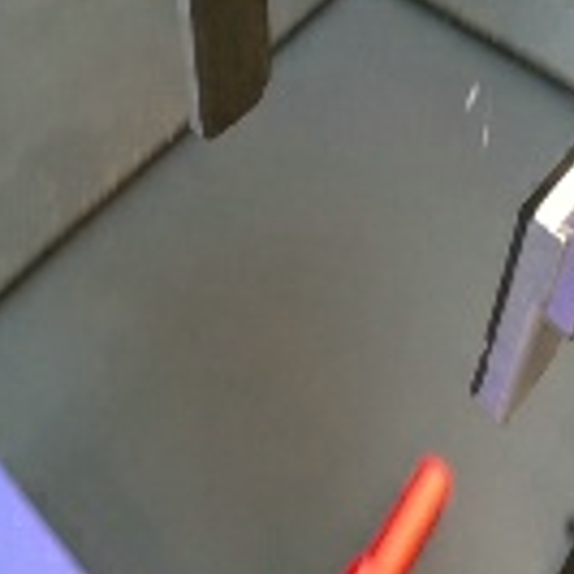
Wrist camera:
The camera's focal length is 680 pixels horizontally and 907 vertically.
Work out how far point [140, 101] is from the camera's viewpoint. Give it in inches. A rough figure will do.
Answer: 15 in
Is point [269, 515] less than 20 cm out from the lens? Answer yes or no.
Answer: No
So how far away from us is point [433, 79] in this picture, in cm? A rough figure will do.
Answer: 43 cm
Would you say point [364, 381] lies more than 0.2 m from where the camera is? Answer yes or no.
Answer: Yes
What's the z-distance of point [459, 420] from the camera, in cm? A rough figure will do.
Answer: 31 cm
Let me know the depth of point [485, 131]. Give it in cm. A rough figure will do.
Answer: 41 cm
